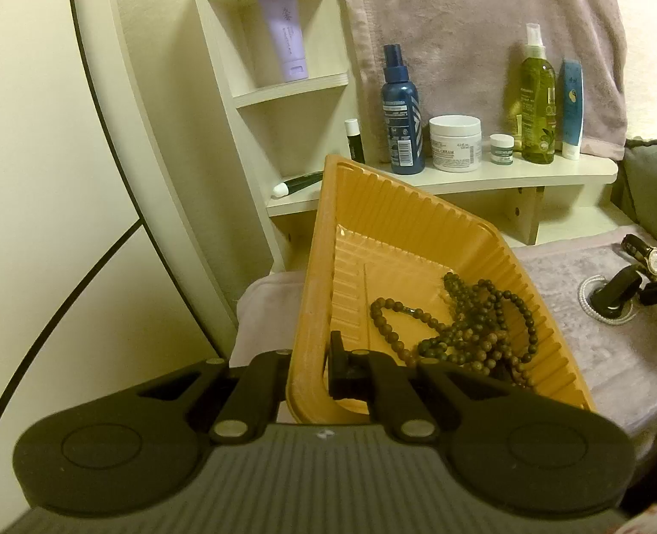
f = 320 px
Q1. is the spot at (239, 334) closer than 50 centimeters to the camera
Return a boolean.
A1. True

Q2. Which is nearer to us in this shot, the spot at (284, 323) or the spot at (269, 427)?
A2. It's the spot at (269, 427).

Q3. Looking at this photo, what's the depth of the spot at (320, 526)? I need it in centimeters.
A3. The depth is 3.7 centimeters.

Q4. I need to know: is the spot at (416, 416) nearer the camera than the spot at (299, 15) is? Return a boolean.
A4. True

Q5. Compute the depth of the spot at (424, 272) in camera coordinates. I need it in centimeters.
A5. It's about 32.5 centimeters away.

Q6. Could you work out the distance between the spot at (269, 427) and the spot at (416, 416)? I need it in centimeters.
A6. About 3.2 centimeters apart.

